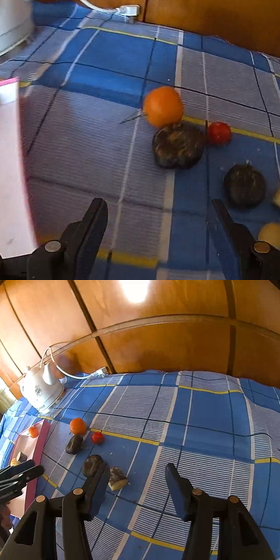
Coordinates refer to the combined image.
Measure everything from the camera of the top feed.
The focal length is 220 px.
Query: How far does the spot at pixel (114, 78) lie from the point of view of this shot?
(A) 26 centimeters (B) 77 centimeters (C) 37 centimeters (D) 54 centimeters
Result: A
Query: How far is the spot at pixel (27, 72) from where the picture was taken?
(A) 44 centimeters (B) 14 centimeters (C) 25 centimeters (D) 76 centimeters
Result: C
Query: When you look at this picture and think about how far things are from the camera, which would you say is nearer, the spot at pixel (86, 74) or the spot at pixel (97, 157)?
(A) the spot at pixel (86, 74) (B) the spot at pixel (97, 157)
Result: B
